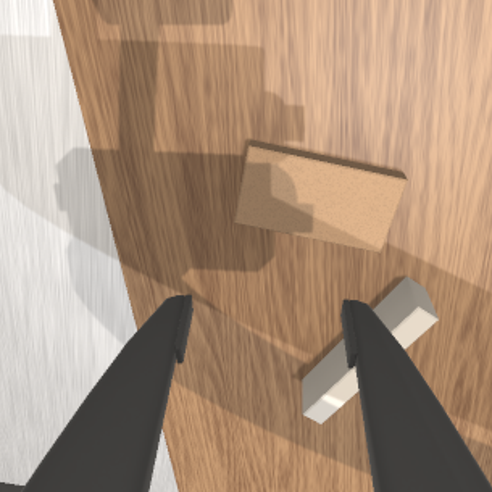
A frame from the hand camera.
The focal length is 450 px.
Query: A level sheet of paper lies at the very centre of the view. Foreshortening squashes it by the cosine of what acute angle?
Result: 31°
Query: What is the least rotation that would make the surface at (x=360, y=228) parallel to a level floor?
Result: 0°
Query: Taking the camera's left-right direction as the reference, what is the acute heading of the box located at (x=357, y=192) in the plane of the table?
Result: 10°
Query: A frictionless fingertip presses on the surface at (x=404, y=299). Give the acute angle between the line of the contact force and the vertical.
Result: 90°
